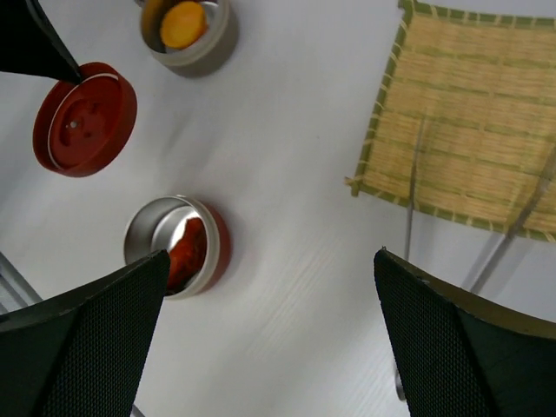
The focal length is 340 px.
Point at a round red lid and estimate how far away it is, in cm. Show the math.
Location: (85, 119)
Edge pixels: (52, 170), (117, 73)
Span in pixels = √((117 - 52)² + (170 - 73)²) = 117 px
Real span ≈ 10.8 cm
Depth = focal length × real span / span in pixels = 340 × 10.8 / 117 = 31.4 cm
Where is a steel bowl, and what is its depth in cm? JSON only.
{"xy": [155, 229], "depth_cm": 41.2}
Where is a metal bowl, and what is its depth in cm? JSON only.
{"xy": [201, 58], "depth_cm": 40.1}
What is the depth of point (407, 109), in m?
0.352
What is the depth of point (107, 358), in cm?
9.7
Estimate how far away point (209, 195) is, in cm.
41.3
